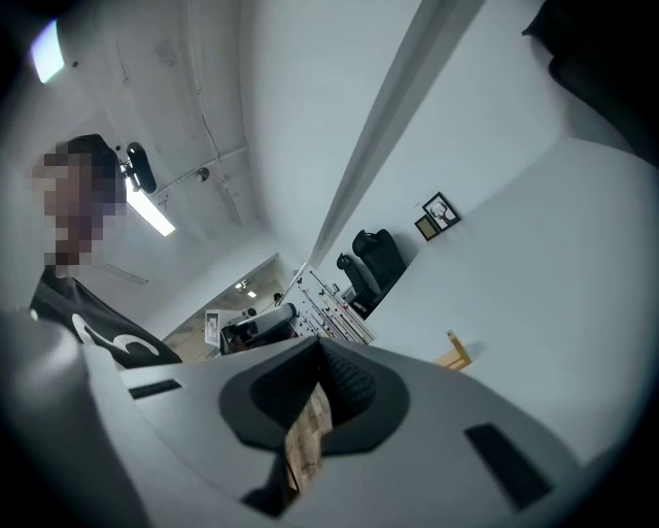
Question: Now find how far point (288, 178) is from the holder near (453, 354).
A) 270cm
B) 691cm
C) 169cm
D) 432cm
Answer: C

Question: Is the separation between the holder near (453, 354) and the camera under 10cm?
A) Yes
B) No
Answer: B

Question: Where along the depth axis is point (240, 202), counting from the camera?
A) 235cm
B) 505cm
Answer: A

Question: How far is point (288, 178) from me, looking through this camera?
A) 100cm
B) 142cm
Answer: B

Question: What is the depth value of point (370, 134)?
A) 219cm
B) 104cm
C) 151cm
D) 72cm
Answer: D

Question: Distance of point (204, 294) from camera < 550cm?
A) No
B) Yes
Answer: B

Question: Identify whichever of point (348, 283) and point (344, 325) lies farther from the camera.
A) point (344, 325)
B) point (348, 283)
Answer: B

